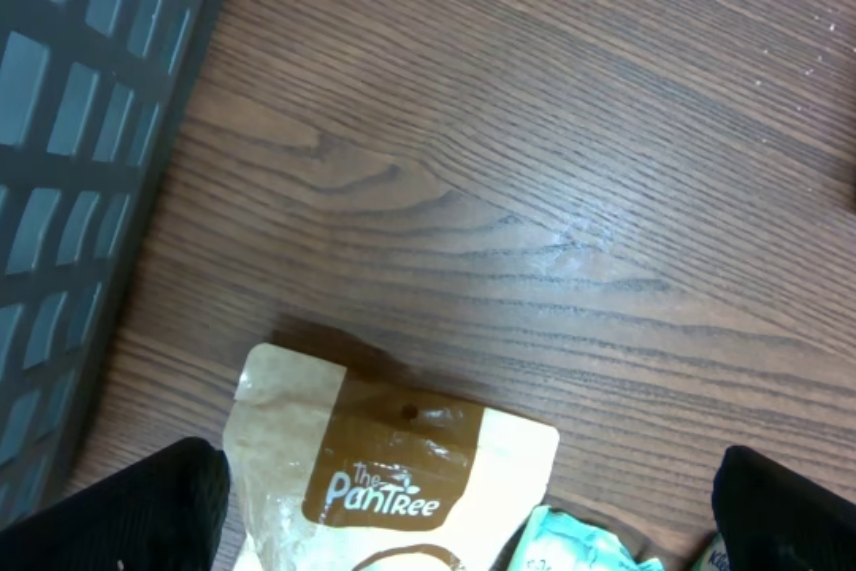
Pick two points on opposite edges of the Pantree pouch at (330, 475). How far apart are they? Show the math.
Physical span ≈ 14.3 cm
Opposite edges: (224, 444), (516, 529)
Apparent span = √((516 − 224)² + (529 − 444)²) = 304 px
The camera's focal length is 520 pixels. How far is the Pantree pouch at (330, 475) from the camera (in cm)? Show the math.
Depth = focal length × physical span / apparent span = 520 × 14.3 / 304 = 24.5 cm
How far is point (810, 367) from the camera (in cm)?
27.0
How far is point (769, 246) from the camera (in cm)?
26.2
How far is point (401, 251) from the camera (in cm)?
25.0
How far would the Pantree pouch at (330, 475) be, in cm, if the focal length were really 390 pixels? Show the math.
Depth = focal length × physical span / apparent span = 390 × 14.3 / 304 = 18.3 cm
